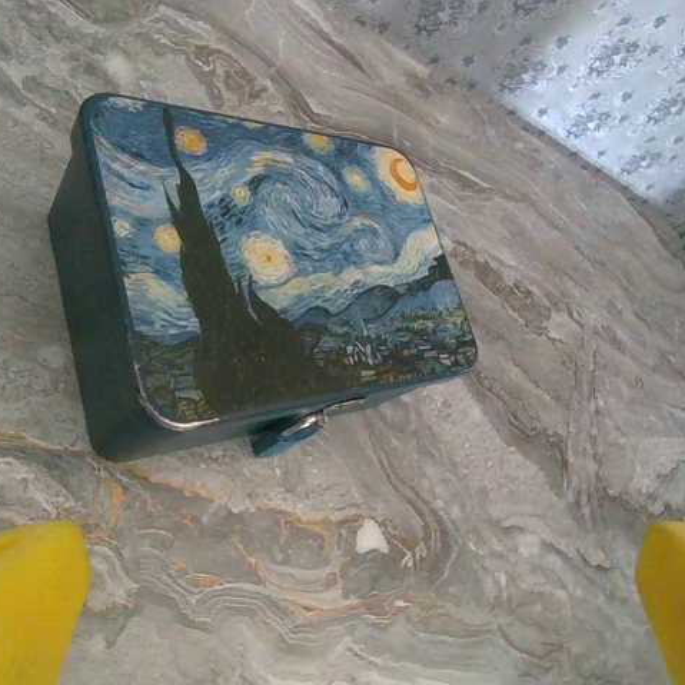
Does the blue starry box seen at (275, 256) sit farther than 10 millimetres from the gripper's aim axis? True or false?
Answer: true
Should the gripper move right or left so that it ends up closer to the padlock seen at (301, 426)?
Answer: left
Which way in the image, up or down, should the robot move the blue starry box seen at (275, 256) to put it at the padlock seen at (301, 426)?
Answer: down
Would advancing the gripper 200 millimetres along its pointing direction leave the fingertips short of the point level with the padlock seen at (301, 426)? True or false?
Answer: false
